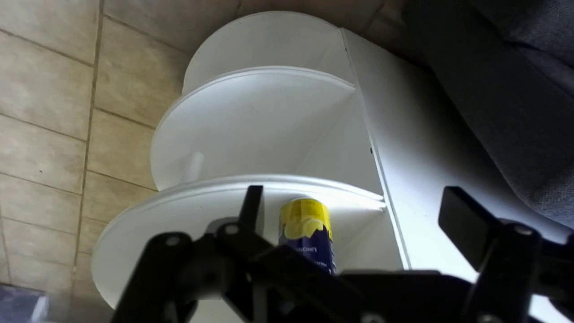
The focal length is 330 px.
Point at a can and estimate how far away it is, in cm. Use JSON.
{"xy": [306, 234], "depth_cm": 32.3}
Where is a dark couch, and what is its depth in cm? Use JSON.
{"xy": [495, 43], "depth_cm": 42.6}
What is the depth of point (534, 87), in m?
0.367
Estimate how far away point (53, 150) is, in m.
1.148
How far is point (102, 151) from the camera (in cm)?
114.8
